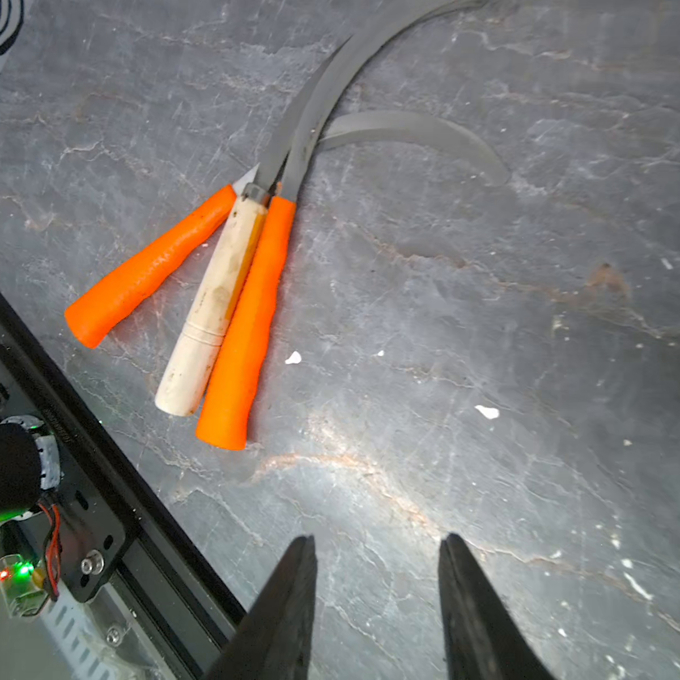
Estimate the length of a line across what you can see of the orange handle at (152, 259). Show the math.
Actual size ≈ 14.4 cm
Endpoints: (73, 334), (231, 186)
Size in pixels = √((231 - 73)² + (334 - 186)²) = 216 px
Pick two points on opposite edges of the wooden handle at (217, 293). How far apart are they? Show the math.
Actual size ≈ 12.6 cm
Endpoints: (171, 414), (254, 201)
Size in pixels = √((254 - 171)² + (414 - 201)²) = 229 px
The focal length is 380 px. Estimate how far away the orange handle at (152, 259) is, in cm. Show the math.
Depth = focal length × actual size / size in pixels = 380 × 14.4 / 216 = 25.3 cm
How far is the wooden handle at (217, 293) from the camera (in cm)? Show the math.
Depth = focal length × actual size / size in pixels = 380 × 12.6 / 229 = 20.9 cm
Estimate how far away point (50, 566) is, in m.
0.26
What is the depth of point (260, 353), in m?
0.23
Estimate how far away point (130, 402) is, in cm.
27.2
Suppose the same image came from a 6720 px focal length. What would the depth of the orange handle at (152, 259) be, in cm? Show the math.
Depth = focal length × actual size / size in pixels = 6720 × 14.4 / 216 = 448.0 cm
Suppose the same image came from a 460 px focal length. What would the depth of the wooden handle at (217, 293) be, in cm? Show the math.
Depth = focal length × actual size / size in pixels = 460 × 12.6 / 229 = 25.3 cm
